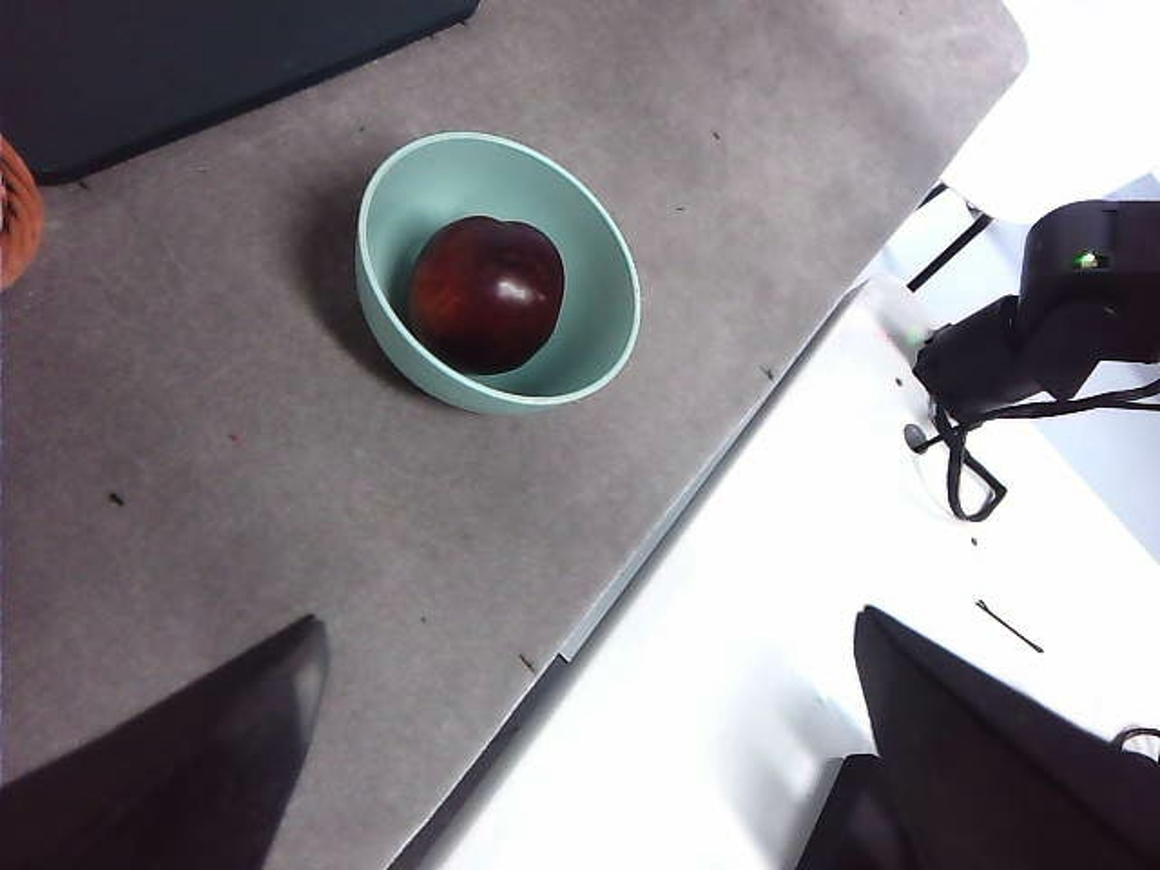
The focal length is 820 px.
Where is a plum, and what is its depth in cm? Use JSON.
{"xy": [484, 292], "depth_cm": 31.6}
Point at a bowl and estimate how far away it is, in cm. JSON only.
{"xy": [390, 202], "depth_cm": 32.7}
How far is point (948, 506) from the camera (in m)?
0.496
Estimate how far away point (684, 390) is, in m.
0.422
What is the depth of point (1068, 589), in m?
0.527
